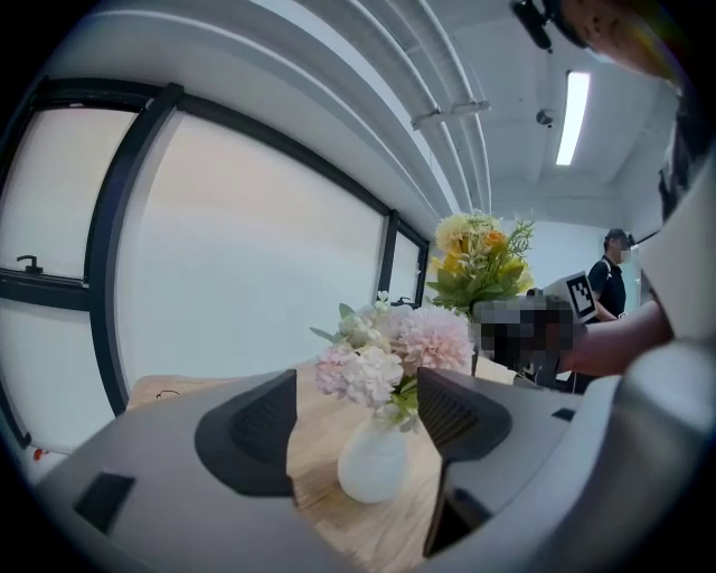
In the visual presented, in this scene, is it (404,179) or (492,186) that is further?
(492,186)

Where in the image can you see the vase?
(371,463)

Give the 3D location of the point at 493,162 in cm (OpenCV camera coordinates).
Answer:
(213.7, -195.9, 185.0)

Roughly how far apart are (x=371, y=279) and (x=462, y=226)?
121.3cm

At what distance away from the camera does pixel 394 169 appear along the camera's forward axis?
92.0cm

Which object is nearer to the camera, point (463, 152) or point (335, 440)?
point (335, 440)

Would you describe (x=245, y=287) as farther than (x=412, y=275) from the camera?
No

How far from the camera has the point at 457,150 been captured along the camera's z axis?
1771 millimetres

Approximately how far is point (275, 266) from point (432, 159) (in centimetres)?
133.6

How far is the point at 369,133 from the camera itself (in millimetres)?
730

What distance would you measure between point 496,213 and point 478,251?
10.819ft

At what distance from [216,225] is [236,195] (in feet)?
0.56

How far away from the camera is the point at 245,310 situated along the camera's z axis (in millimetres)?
716

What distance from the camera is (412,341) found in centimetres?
12.2

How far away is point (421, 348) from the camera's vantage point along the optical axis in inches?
4.68

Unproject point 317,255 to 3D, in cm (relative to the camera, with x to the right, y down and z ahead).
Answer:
(-24.7, -19.0, 99.1)

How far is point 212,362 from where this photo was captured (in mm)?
599

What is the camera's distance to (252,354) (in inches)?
29.40
